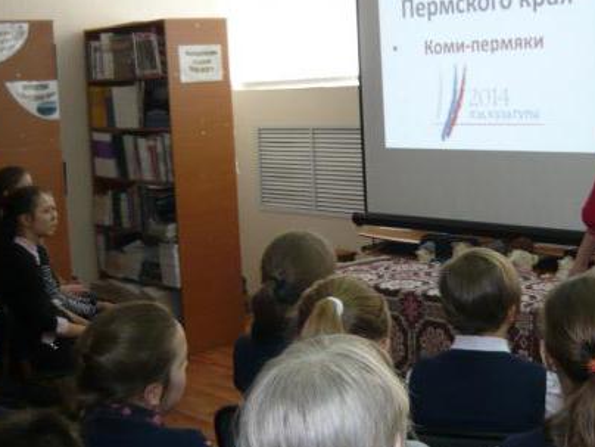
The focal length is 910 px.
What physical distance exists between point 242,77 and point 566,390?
5.34m

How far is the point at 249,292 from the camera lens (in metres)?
6.63

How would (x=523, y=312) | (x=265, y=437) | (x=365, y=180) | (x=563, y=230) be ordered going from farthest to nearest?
(x=365, y=180), (x=563, y=230), (x=523, y=312), (x=265, y=437)

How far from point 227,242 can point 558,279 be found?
251 centimetres

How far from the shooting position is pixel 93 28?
19.9 ft

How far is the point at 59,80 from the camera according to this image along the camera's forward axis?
6042 millimetres

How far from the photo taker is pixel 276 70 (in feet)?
21.0

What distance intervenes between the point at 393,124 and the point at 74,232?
2.58 metres

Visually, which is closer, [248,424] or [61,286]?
[248,424]

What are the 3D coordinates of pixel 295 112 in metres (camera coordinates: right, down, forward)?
(-0.01, -0.74, 6.12)

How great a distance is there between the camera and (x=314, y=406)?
1023 mm

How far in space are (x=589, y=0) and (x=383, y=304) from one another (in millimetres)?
2126

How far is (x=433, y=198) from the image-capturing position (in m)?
4.52

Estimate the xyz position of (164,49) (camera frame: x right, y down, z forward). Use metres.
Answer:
(-0.79, -1.03, 5.37)

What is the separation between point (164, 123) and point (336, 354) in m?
4.54

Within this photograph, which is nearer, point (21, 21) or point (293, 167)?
point (21, 21)

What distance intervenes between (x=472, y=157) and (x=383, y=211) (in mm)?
692

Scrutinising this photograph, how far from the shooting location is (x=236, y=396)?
15.8 ft

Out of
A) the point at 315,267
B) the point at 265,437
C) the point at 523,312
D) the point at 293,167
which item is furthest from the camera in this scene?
the point at 293,167

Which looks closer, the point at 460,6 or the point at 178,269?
the point at 460,6

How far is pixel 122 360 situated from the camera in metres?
1.76

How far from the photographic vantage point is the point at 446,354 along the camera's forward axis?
210 cm

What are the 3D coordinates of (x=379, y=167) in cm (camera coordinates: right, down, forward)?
(43, -29, 477)
